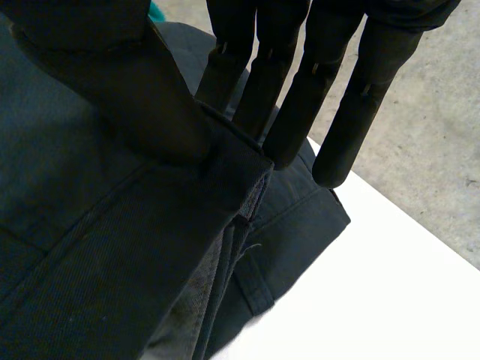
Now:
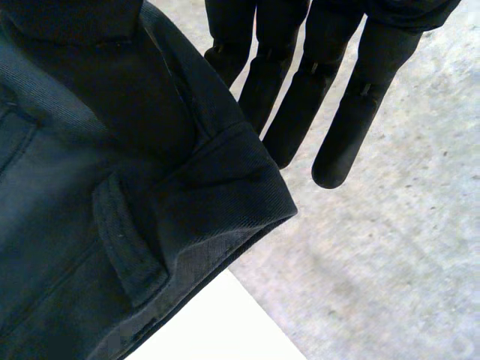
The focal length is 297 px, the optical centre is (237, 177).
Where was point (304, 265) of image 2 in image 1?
[433, 133]
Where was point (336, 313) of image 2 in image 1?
[477, 182]
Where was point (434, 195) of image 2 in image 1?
out of view
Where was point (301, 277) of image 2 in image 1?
[429, 149]
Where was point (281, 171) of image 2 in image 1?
hidden
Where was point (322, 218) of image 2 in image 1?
[457, 72]
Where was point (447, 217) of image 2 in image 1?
out of view
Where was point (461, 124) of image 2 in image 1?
out of view
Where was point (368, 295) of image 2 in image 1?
out of view
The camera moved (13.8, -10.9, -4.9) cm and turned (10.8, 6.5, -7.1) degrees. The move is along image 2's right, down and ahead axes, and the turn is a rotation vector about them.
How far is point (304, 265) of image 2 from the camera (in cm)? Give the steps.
In image 1: (433, 133)
Lens distortion: small
With the camera's turn undone = (433, 133) rotated by (-10.8, -6.5, 7.1) degrees = (388, 211)
Disparity in x = 388 - 304 = 84 px
Pixels from centre = 388 - 237 = 151 px
Depth = (focal length × move right - pixels from centre × move ahead) / disparity = (297 × 13.8 - 151 × (-4.9)) / 84 = (4098.6 - (-739.9)) / 84 = 4838.5 / 84 = 57.6 cm
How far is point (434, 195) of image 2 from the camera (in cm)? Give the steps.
In image 1: out of view, so can't triangulate
Estimated depth ≈ 48.7 cm
